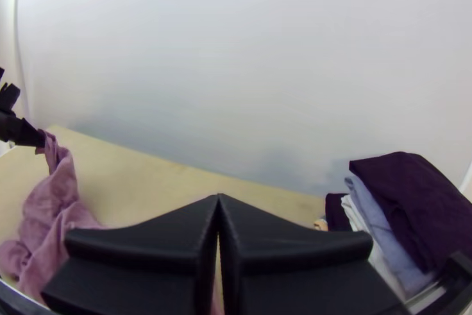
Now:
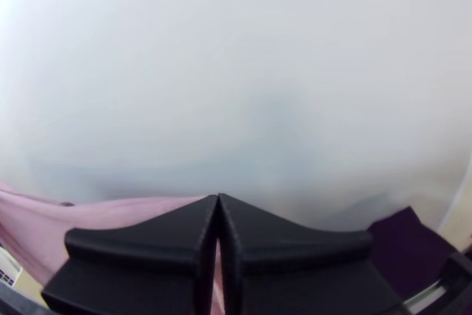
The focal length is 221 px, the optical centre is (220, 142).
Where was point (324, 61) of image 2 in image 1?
[373, 24]
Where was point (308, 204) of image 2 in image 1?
[337, 136]
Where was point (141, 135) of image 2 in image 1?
[234, 27]
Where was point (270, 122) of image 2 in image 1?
[331, 50]
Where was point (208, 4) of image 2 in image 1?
out of view
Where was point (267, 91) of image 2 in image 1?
[334, 28]
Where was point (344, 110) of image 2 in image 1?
[380, 63]
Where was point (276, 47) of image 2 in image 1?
[347, 4]
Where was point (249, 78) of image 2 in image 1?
[326, 15]
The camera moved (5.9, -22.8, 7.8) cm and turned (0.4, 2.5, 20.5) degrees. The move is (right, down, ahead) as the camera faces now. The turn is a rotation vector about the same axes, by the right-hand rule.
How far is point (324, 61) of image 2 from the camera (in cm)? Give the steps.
Same point in image 1: (373, 24)
Lens distortion: too large to triangulate
Depth ≈ 26.8 cm
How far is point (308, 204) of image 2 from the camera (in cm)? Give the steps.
Same point in image 1: (337, 136)
Lens distortion: too large to triangulate
Depth ≈ 40.7 cm
